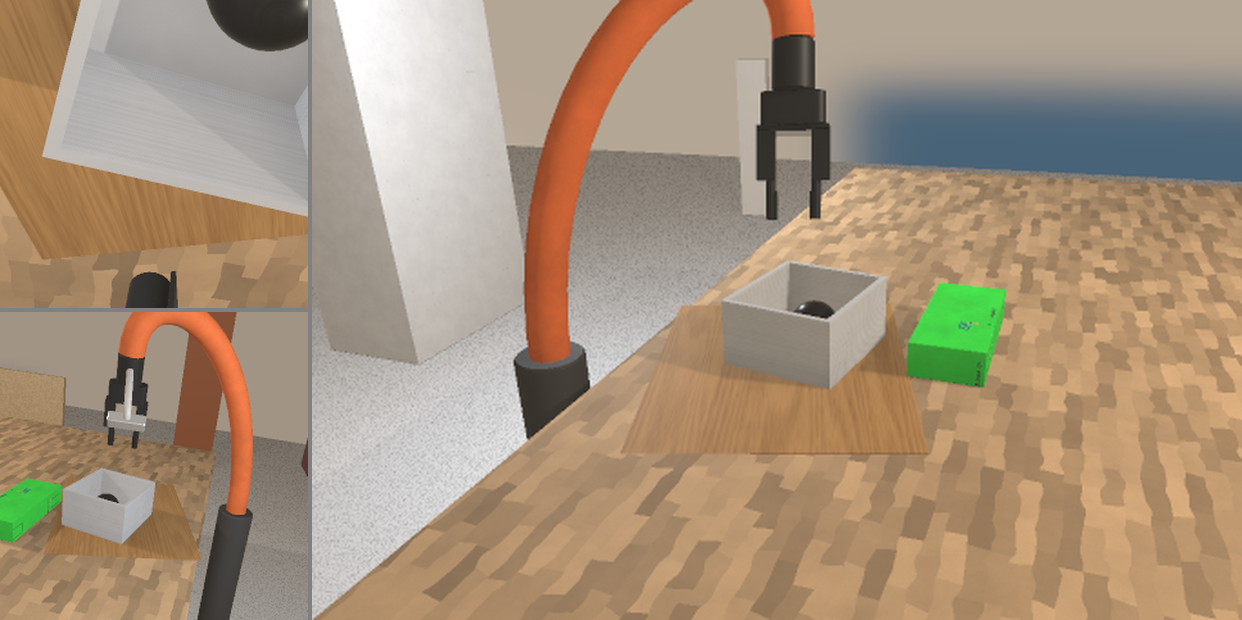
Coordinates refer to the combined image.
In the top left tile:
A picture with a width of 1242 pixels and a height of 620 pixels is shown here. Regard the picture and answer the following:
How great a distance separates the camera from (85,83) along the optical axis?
28.7cm

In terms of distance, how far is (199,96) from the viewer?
31.0cm

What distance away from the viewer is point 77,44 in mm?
207

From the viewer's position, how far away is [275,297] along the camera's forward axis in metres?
0.510

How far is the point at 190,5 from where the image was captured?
285mm

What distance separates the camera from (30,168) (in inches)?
15.43
